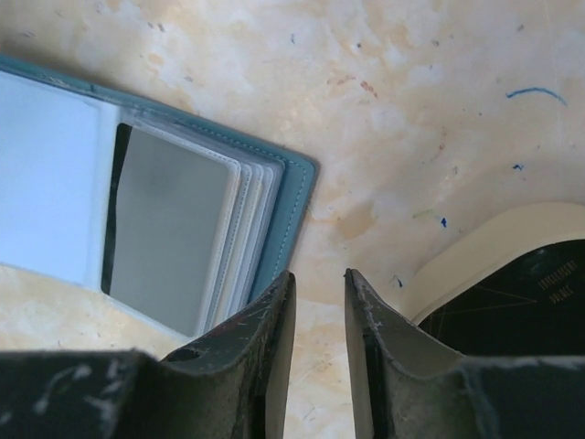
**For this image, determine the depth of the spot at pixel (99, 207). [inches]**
7in

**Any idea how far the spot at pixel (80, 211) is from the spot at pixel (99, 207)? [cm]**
1cm

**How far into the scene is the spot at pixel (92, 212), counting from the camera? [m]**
0.19m

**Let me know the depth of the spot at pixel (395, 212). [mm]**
164mm

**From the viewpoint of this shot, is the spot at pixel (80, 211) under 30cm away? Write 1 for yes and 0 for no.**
1

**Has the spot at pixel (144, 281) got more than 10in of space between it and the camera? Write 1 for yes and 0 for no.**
0

